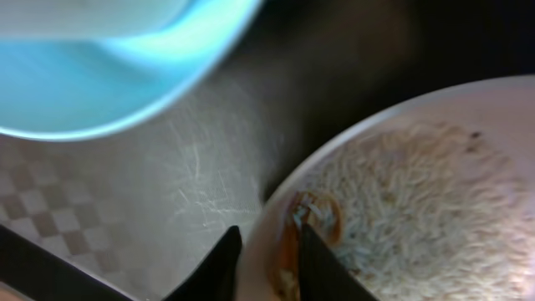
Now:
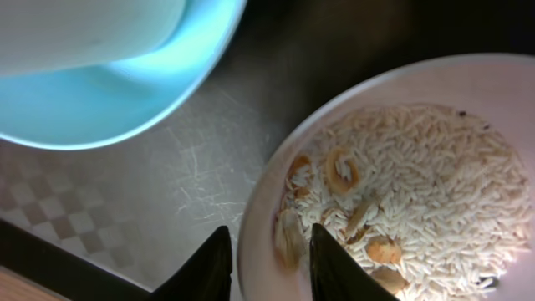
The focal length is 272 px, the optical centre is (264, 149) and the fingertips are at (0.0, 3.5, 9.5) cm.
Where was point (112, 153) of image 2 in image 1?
[106, 147]
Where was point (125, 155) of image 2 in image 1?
[120, 149]
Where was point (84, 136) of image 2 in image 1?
[75, 122]
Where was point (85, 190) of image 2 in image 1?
[72, 185]
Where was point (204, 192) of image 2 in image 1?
[205, 197]
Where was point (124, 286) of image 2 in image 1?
[108, 294]
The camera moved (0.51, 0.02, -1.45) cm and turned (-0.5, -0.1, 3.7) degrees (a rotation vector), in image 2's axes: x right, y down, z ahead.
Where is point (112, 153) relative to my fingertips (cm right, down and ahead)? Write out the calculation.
Match in image 1: (106, 147)
Lens distortion: small
With the camera's turn undone = (106, 147) rotated by (0.5, 0.1, -3.7) degrees = (107, 155)
Shift in x = 107 - 112 = -5 px, too small to triangulate
Estimated depth: about 13.4 cm
Right of the camera = (x - centre x) * depth / focal length = (112 - 264) * 13.4 / 272 = -7.5 cm
Down from the camera = (y - centre y) * depth / focal length = (153 - 149) * 13.4 / 272 = 0.2 cm
From the fingertips = (right, down, depth) - fingertips = (-7.5, 0.2, 13.4) - (0.0, 3.5, 9.5) = (-7.5, -3.3, 3.9) cm
Is that point where the fingertips would close? no
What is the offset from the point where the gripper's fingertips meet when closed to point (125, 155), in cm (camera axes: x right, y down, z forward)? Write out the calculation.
Match in image 1: (120, 149)
Lens distortion: small
With the camera's turn undone = (120, 149) rotated by (0.5, 0.1, -3.7) degrees = (121, 156)
Shift in x = 121 - 125 = -4 px, too small to triangulate
Estimated depth: about 13.3 cm
Right of the camera = (x - centre x) * depth / focal length = (125 - 264) * 13.3 / 272 = -6.8 cm
Down from the camera = (y - centre y) * depth / focal length = (155 - 149) * 13.3 / 272 = 0.3 cm
From the fingertips = (right, down, depth) - fingertips = (-6.8, 0.3, 13.3) - (0.0, 3.5, 9.5) = (-6.8, -3.2, 3.8) cm
Is that point where the fingertips would close? no
